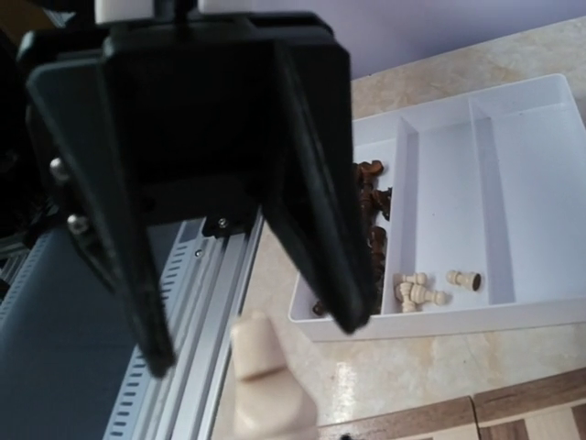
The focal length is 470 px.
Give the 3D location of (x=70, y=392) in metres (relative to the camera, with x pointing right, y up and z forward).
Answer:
(-0.253, -0.200, 0.495)

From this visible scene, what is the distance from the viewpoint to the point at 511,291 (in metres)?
0.346

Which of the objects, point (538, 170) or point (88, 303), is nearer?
point (538, 170)

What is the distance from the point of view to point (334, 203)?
10.9 centimetres

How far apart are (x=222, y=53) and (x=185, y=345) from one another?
396 mm

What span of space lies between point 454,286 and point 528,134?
193 millimetres

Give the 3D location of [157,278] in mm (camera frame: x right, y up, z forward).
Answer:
(-28, -12, 96)

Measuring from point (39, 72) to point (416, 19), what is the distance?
2.033 ft

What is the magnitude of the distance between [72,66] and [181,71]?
2.9 cm

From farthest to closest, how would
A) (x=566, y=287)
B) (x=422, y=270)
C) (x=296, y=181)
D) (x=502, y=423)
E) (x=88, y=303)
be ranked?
1. (x=88, y=303)
2. (x=422, y=270)
3. (x=566, y=287)
4. (x=502, y=423)
5. (x=296, y=181)

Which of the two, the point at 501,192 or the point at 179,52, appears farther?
the point at 501,192

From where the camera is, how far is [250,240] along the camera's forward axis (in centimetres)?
53.6

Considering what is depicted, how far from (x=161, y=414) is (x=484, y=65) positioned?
0.555m

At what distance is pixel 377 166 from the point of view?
1.649 ft

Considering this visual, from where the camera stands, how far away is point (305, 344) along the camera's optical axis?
406 millimetres

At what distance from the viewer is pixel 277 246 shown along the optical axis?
51.0 centimetres

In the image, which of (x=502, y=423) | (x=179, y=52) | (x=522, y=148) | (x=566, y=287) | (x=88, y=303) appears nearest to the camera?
(x=179, y=52)

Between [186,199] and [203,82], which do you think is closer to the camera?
[203,82]

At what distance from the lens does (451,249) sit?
0.398 metres

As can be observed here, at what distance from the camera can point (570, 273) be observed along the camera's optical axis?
32.9 cm

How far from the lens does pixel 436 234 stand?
1.368 feet

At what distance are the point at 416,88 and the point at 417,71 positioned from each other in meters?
0.044

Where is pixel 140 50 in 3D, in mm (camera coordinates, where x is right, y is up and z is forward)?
(-39, 45, 116)
